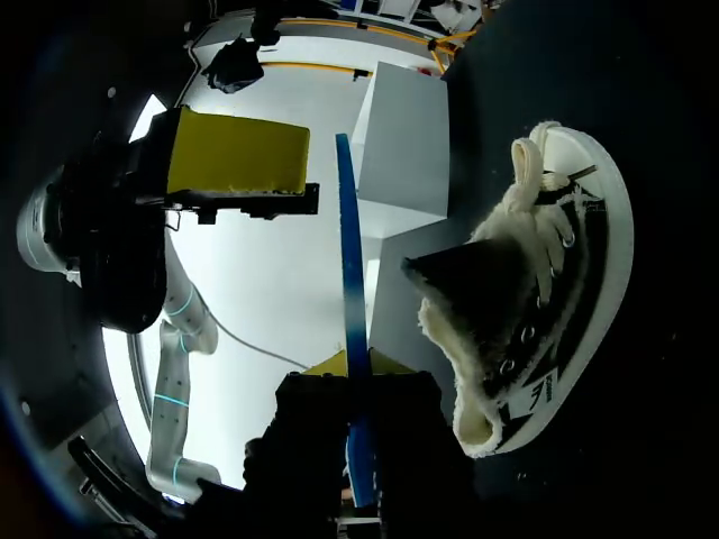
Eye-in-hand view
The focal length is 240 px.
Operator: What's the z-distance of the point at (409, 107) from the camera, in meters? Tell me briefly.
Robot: The point at (409, 107) lies at roughly 0.324m from the camera.
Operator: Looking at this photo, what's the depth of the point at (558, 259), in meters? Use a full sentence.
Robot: Looking through the camera, the point at (558, 259) is about 0.087m away.
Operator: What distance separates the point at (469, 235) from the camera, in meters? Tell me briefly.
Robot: The point at (469, 235) lies at roughly 0.281m from the camera.
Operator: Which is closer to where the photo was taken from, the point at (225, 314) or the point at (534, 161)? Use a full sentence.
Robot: Looking at the point at (225, 314) and the point at (534, 161), what sits nearer the lens is the point at (534, 161).
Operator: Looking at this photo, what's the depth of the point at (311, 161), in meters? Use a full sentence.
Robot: The z-distance from the camera to the point at (311, 161) is 1.497m.
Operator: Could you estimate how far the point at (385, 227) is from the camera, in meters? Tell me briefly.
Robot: From the lens, the point at (385, 227) is about 0.500m away.
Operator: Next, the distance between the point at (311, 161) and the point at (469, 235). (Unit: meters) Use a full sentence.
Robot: The 3D distance between the point at (311, 161) and the point at (469, 235) comes to 1.475m.
